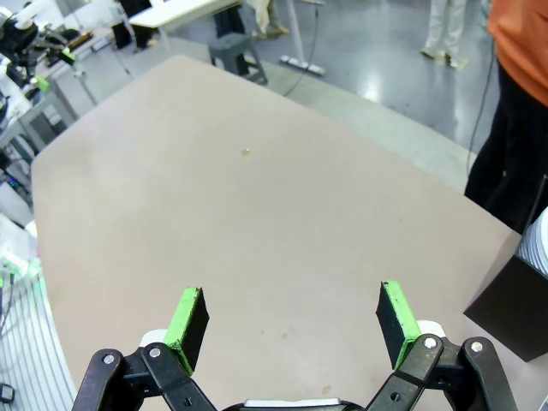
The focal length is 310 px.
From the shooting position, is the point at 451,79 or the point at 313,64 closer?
the point at 451,79

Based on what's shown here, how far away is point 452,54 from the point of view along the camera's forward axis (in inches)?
80.71

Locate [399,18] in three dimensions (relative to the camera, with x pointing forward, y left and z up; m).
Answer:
(2.863, -1.425, 2.204)

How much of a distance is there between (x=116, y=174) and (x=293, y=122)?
376 millimetres

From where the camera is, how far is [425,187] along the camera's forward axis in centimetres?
41.2

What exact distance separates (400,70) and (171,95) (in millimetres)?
2116

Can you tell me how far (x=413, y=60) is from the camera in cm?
225.6

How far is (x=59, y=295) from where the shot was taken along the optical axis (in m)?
0.442

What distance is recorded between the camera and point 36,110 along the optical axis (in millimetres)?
1560

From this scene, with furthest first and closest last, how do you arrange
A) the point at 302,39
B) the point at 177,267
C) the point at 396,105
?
the point at 302,39, the point at 396,105, the point at 177,267

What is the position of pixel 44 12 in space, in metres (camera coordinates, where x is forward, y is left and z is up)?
(3.621, 4.115, 3.601)

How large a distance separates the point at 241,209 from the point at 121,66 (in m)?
4.081

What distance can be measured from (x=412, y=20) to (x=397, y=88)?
1594 mm

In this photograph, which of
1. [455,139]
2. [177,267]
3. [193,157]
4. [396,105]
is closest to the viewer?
[177,267]

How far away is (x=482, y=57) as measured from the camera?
2.147m

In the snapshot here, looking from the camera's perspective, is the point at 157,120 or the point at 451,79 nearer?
the point at 157,120

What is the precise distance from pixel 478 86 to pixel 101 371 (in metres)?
2.667

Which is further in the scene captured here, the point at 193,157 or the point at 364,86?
the point at 364,86

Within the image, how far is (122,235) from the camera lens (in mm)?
488

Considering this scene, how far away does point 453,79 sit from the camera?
201.6cm

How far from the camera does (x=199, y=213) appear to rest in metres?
0.477

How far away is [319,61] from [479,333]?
8.736 ft

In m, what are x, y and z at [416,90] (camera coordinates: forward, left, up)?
(2.000, -1.041, 0.893)
